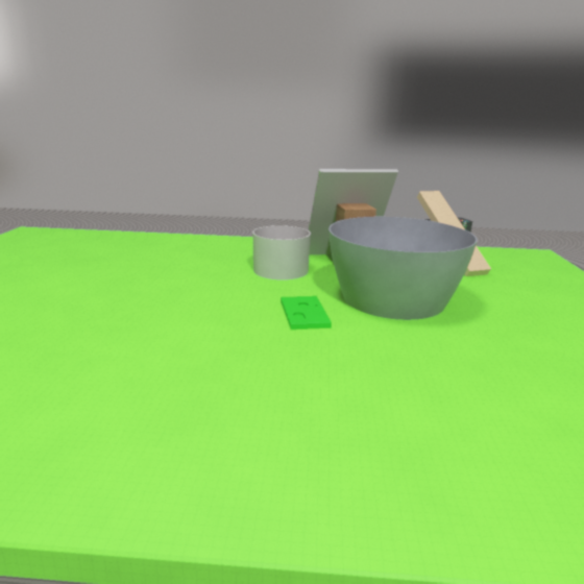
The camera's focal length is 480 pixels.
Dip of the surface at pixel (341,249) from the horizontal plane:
81 deg
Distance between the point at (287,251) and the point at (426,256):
251 mm
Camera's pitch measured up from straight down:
69 deg
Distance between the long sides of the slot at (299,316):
14 mm
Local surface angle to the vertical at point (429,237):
11 deg
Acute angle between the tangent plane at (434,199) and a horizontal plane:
30 deg
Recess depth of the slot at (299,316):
3 mm
